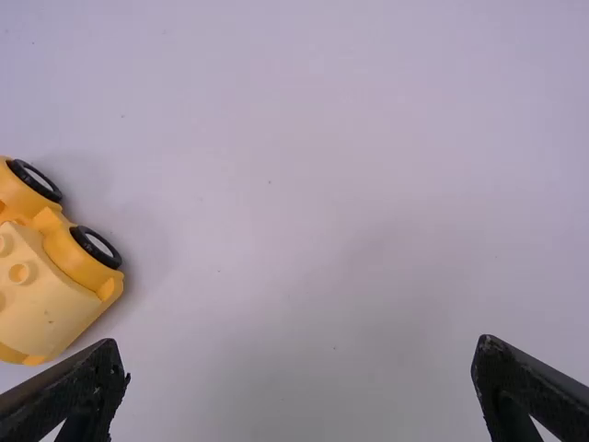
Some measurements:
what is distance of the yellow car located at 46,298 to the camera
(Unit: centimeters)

14.1 cm or so.

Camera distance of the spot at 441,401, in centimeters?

Approximately 16.7 cm.

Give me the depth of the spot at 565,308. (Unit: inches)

It's about 6.9 in away.

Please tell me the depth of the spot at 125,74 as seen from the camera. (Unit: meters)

Around 0.205 m.

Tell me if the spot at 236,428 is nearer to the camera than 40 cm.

Yep

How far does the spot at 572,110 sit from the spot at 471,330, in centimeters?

Straight line: 13.7 cm.

